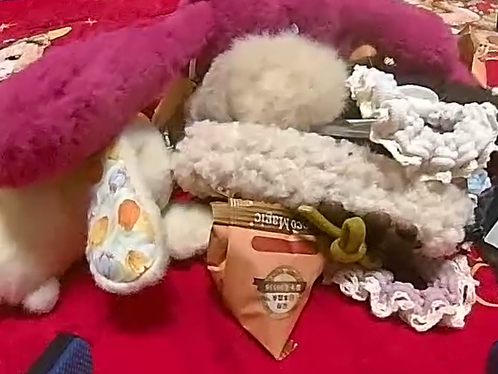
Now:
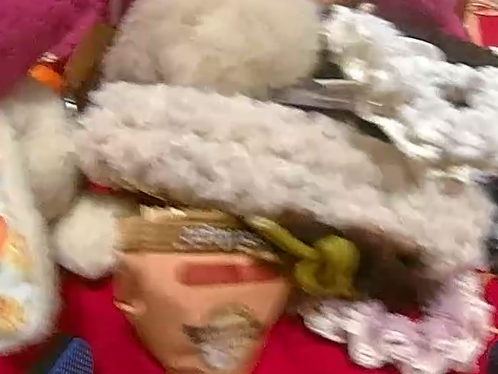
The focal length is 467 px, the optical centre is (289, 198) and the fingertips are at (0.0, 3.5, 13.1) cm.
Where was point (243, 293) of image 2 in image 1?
[294, 260]
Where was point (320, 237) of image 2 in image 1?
[345, 219]
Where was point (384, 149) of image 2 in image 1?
[388, 162]
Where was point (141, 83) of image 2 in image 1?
[221, 121]
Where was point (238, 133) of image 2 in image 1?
[290, 153]
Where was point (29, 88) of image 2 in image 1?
[140, 122]
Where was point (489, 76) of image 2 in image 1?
[469, 110]
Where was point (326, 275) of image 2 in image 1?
[349, 245]
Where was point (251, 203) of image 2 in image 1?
[299, 198]
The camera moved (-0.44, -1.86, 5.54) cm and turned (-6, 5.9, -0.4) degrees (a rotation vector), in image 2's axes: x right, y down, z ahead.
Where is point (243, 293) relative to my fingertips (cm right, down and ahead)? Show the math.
Match in image 1: (294, 260)
Lens distortion: small
Corrected for the turn = (294, 260) rotated by (6, -5.9, 0.4) degrees = (246, 211)
Shift in y = 211 − 293 = -82 px
Pixels from centre = 211 − 198 = 13 px
Depth = (focal length × move down − pixels from centre × move ahead) / shift = (467 × (-1.86) − 13 × 5.54) / (-82) = (-868.62 − 72.02) / (-82) = -940.64 / (-82) = 11.5 cm
Right of the camera = (x − centre x) × depth / focal length = (243 − 289) × 11.5 / 467 = -1.1 cm
Down from the camera = (y − centre y) × depth / focal length = (293 − 198) × 11.5 / 467 = 2.3 cm
Offset = (right, down, depth) − fingertips = (-1.1, 2.3, 11.5) − (0.0, 3.5, 13.1) = (-1.1, -1.2, -1.6) cm
If I closed now, would that point be between the fingertips? maybe
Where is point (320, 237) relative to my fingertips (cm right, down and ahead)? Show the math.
Match in image 1: (345, 219)
Lens distortion: small
Corrected for the turn = (345, 219) rotated by (6, -5.9, 0.4) degrees = (297, 170)
Shift in y = 170 − 237 = -67 px
Pixels from centre = 170 − 198 = -28 px
Depth = (focal length × move down − pixels from centre × move ahead) / shift = (467 × (-1.86) − (-28) × 5.54) / (-67) = (-868.62 − (-155.12)) / (-67) = -713.5 / (-67) = 10.6 cm
Right of the camera = (x − centre x) × depth / focal length = (320 − 289) × 10.6 / 467 = 0.7 cm
Down from the camera = (y − centre y) × depth / focal length = (237 − 198) × 10.6 / 467 = 0.9 cm
Offset = (right, down, depth) − fingertips = (0.7, 0.9, 10.6) − (0.0, 3.5, 13.1) = (0.7, -2.6, -2.5) cm
If I closed now, would that point be between the fingertips? no
